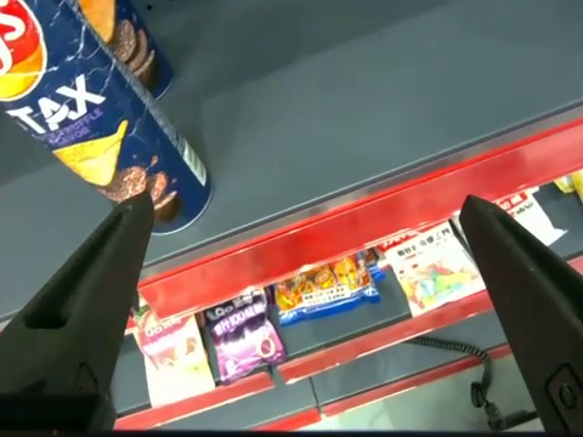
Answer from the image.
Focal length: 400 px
Who is nearer to the camera, the point at 137,33 or the point at 95,372? Tell me briefly.
Closer: the point at 95,372
Which sits further from the lens, the point at 230,199 or the point at 145,58? Tell me briefly.
The point at 145,58 is the more distant one.
is the camera less than 100 cm away from the point at 345,358
Write 1 for yes and 0 for no.
1
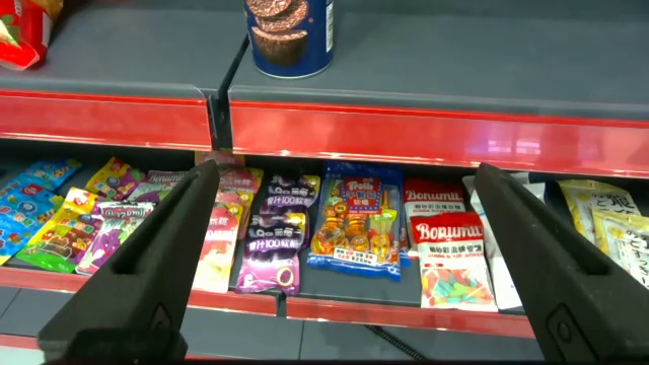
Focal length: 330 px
Who is nearer to the camera, the point at 303,246 or the point at 460,146? Tell me briefly.
Closer: the point at 460,146
Which sits further from the lens, the point at 200,341 or the point at 330,273? Tell me briefly.
The point at 200,341 is the more distant one.
is the camera less than 47 cm away from the point at 438,118
Write 1 for yes and 0 for no.
1
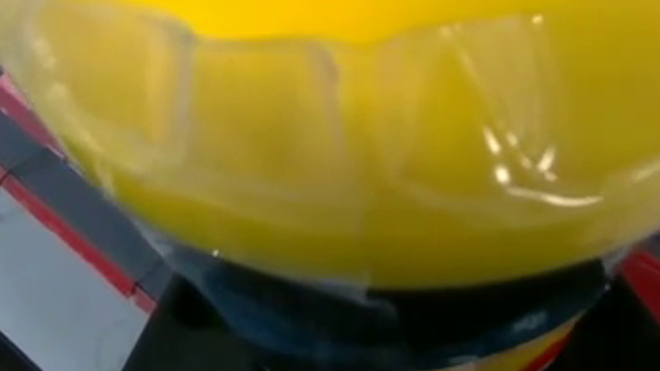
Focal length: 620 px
is the camera less than 310 cm away from the point at 37,255
Write 1 for yes and 0 for no.
1
